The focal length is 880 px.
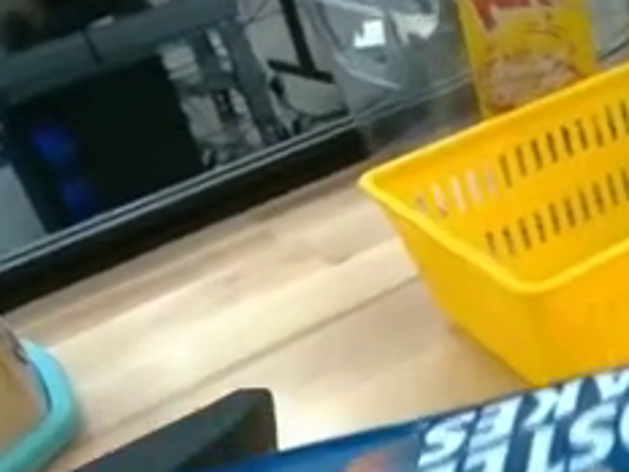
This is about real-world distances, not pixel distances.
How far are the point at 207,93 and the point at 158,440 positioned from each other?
2922 millimetres

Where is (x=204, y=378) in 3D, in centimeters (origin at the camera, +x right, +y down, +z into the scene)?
(-3.8, 5.2, 33.4)

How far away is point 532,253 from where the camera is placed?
12.70 inches

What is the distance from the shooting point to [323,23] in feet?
1.441

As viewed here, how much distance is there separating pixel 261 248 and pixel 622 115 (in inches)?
6.99

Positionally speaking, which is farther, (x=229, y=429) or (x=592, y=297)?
(x=592, y=297)

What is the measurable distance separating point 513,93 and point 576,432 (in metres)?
0.382

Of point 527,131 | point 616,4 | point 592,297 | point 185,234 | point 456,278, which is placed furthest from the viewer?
point 185,234

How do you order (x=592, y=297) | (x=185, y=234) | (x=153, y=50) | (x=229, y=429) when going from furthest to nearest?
(x=153, y=50), (x=185, y=234), (x=592, y=297), (x=229, y=429)

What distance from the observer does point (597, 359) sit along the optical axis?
0.772 ft

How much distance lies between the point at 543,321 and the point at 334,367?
0.357ft

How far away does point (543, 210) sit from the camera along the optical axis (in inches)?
12.72

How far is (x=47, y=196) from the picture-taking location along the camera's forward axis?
277.5cm

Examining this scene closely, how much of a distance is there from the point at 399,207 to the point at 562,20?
0.563 feet

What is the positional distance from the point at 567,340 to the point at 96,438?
176mm

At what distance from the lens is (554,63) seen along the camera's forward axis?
0.409 metres

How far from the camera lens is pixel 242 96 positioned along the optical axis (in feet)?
9.676

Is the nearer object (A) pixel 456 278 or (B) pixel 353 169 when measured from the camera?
(A) pixel 456 278

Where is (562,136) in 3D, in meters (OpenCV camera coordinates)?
(0.094, -0.038, 0.323)

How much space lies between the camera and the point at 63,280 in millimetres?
452

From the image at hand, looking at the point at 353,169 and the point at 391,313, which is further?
the point at 353,169

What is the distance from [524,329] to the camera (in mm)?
232

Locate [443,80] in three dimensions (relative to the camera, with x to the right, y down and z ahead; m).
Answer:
(0.064, -0.076, 0.429)
